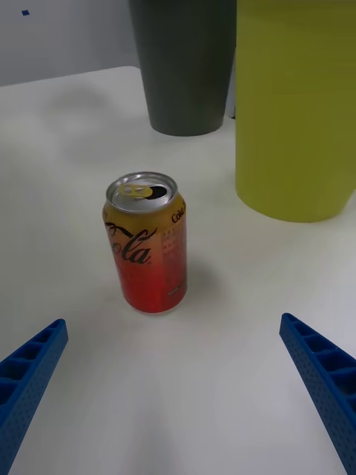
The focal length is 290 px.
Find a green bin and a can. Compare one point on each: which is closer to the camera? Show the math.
Green bin: at (296, 111), depth ~ 28.9 cm
Can: at (147, 252), depth ~ 22.5 cm
Comparison: 22.5 < 28.9
Closer to the camera: can
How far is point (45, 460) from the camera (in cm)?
19.8
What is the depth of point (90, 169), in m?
0.508
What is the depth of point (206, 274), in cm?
32.4
